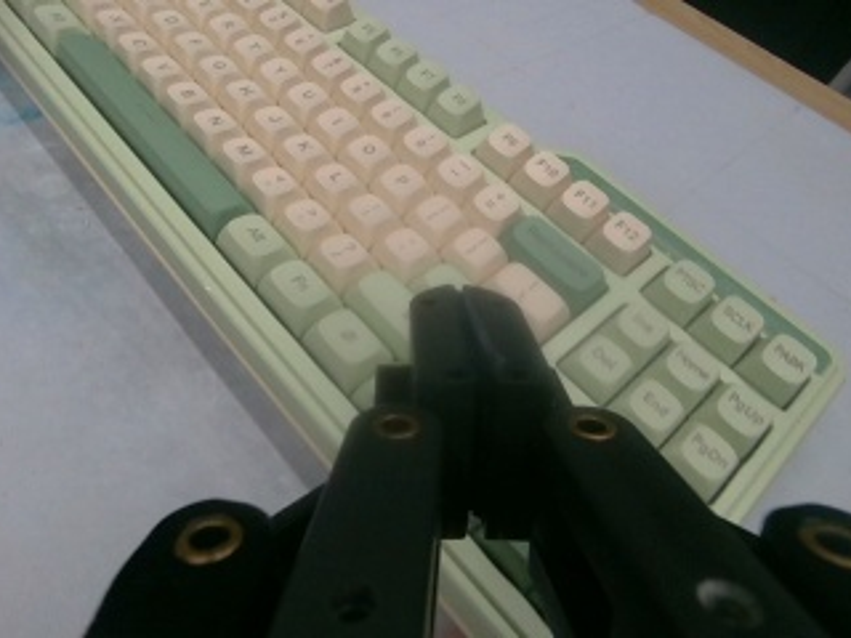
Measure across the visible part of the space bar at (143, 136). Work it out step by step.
Physical span ≈ 1.7 cm
Edges: (131, 148), (166, 116)
Span in pixels = √((166 − 131)² + (148 − 116)²) = 47 px
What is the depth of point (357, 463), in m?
0.065
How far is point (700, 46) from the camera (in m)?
0.385
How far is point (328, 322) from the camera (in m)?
0.168
